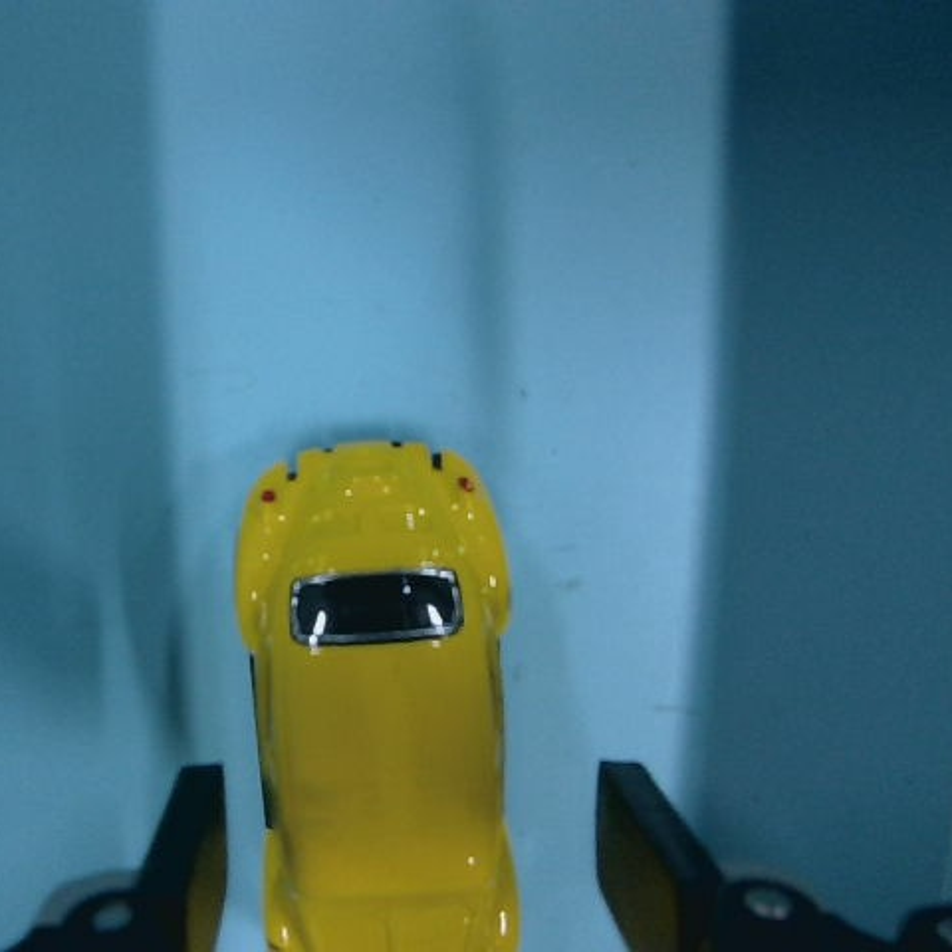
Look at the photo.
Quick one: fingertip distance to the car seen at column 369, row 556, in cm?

Close to 4.9 cm.

